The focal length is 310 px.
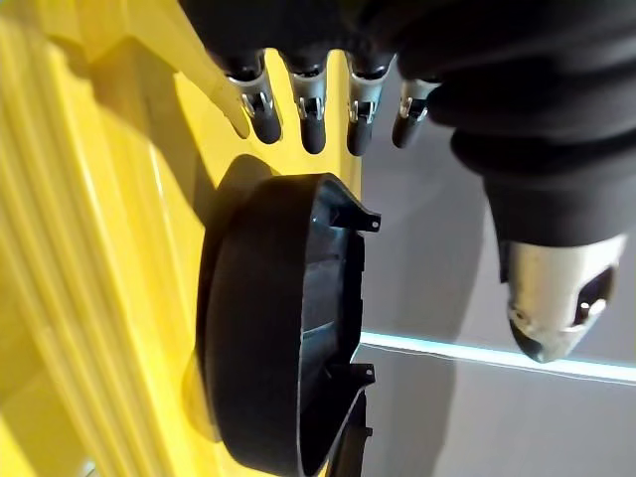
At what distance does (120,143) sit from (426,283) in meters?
0.825

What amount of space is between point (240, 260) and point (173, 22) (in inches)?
3.98

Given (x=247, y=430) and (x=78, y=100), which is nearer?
(x=78, y=100)

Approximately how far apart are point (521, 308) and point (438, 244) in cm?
76.8

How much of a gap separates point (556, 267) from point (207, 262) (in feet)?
0.476

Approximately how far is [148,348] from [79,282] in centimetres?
3.8

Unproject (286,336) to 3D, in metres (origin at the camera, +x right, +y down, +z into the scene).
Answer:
(-0.017, 0.036, 0.142)

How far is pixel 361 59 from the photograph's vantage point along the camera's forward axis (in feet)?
0.271

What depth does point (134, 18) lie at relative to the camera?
0.109 m

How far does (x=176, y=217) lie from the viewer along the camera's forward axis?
141 mm

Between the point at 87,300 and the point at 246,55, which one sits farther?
the point at 87,300

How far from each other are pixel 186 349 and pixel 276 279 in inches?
2.26

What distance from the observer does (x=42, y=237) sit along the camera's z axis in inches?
4.19

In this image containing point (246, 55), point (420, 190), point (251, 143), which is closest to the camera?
point (246, 55)

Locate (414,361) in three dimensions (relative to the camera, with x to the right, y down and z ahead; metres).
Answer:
(0.265, 0.305, 0.921)

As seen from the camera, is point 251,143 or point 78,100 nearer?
point 78,100

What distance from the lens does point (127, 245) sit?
0.398ft

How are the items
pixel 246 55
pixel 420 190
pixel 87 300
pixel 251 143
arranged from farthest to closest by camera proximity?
pixel 420 190, pixel 251 143, pixel 87 300, pixel 246 55

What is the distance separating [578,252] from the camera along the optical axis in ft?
0.209

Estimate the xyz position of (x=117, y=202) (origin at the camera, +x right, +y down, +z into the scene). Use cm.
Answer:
(-7.7, -2.1, 11.6)

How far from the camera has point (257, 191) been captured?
0.563ft

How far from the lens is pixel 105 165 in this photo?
11.0 cm

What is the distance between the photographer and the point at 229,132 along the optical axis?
0.557 ft
